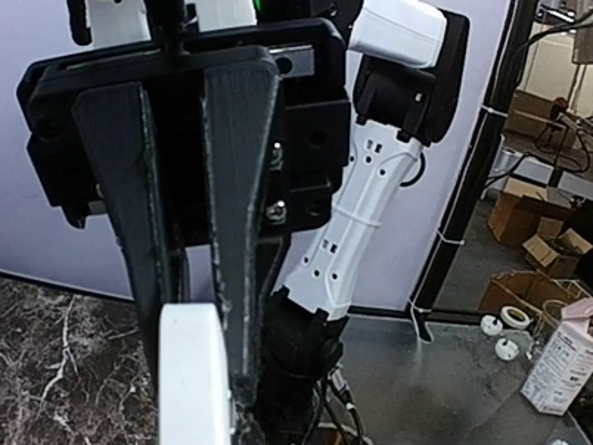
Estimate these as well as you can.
Input: Estimate the true distance between the point at column 65, row 354 and the point at column 229, row 425. Answer in a sentence.
Output: Measured in 3D, the distance from the point at column 65, row 354 to the point at column 229, row 425 is 54cm.
Input: Estimate the true distance between the point at column 584, row 276 and the point at column 103, row 324. Answer in a sentence.
Output: Measured in 3D, the distance from the point at column 584, row 276 to the point at column 103, row 324 is 341cm.
Input: Estimate the true distance between the point at column 127, row 236 and the point at column 208, row 435. Answer in a sentence.
Output: Measured in 3D, the distance from the point at column 127, row 236 to the point at column 208, row 435 is 5cm.
Input: How far away from the viewer does the point at column 208, row 435 sit? Answer in a sentence.
Output: The distance from the camera to the point at column 208, row 435 is 7cm.
